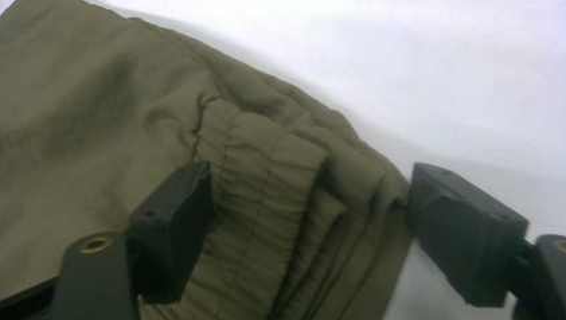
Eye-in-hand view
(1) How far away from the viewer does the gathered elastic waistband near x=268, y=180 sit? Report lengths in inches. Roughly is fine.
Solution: 4 inches
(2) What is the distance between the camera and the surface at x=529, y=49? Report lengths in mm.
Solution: 113 millimeters
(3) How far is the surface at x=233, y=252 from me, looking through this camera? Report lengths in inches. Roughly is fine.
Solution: 4 inches
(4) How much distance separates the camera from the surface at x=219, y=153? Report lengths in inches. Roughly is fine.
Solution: 4 inches
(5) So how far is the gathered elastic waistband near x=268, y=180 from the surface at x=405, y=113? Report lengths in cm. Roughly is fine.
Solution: 7 centimeters
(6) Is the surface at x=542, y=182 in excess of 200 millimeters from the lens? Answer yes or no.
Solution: no
